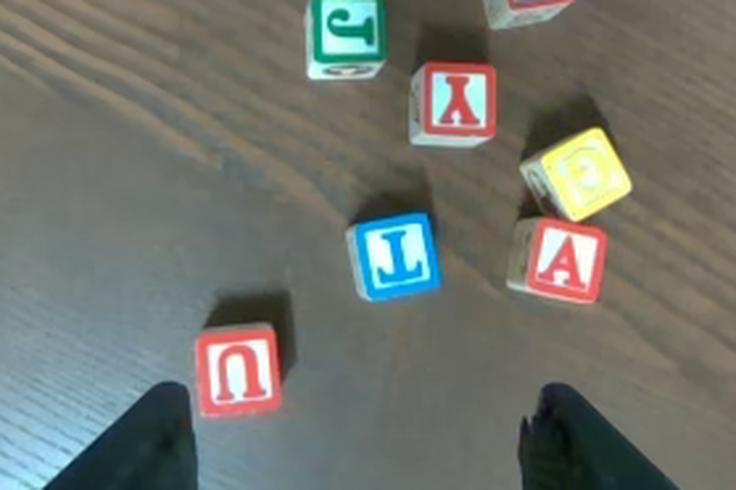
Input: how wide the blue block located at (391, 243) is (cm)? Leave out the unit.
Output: 3.2
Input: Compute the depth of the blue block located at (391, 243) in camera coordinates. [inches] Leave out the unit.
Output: 13.3
